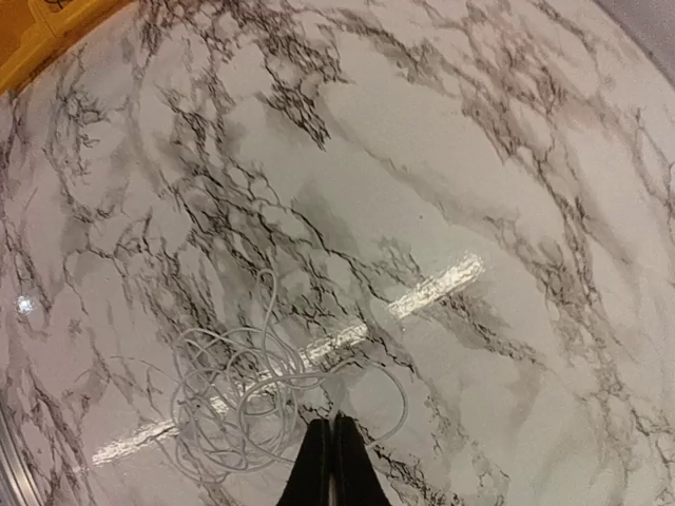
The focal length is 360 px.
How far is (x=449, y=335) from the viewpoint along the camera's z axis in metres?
0.199

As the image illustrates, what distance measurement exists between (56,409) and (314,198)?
0.275 m

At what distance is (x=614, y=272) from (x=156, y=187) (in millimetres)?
329

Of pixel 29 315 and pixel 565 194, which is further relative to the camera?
pixel 29 315

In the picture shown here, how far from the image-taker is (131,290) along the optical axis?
0.768ft

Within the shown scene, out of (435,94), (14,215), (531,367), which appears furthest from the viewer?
(14,215)

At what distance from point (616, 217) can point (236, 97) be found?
0.290 meters

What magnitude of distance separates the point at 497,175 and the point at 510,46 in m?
0.120

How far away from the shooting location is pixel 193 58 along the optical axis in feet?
0.892

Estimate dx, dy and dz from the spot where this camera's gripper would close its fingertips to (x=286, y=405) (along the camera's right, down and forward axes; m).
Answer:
(-0.027, 0.041, 0.110)

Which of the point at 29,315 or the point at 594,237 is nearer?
the point at 594,237

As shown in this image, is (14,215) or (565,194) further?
(14,215)

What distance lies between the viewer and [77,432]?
21.8 cm

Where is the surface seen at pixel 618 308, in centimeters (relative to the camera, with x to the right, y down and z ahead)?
(19.0, 3.8, 18.4)

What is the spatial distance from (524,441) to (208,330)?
21.1cm

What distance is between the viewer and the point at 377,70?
0.242 m

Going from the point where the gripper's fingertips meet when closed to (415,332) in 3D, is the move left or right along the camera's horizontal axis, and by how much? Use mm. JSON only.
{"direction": "right", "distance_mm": 49}

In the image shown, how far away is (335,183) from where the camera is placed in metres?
0.228

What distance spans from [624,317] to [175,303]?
301mm

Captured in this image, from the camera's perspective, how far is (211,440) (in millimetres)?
205

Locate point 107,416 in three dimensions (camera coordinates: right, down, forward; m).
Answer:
(-0.166, 0.125, 0.217)

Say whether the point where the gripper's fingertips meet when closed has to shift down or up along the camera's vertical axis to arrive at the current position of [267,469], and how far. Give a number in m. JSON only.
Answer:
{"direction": "down", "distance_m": 0.085}

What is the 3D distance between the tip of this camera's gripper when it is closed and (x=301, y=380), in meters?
0.116

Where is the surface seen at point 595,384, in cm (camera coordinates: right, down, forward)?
(17.0, 8.5, 17.7)

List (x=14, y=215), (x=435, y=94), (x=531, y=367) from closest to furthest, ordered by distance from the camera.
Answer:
(x=531, y=367), (x=435, y=94), (x=14, y=215)

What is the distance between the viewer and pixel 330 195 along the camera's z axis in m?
0.227

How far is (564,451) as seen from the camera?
17.2 centimetres
